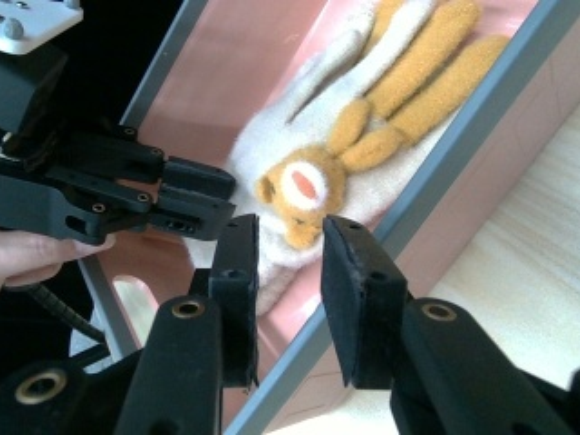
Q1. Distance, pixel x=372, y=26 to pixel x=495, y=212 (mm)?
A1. 121 millimeters

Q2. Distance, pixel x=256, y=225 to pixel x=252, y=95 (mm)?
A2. 212 millimeters

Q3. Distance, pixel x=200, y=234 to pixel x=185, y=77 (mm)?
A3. 112 millimeters

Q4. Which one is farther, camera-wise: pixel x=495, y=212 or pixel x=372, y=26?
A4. pixel x=372, y=26

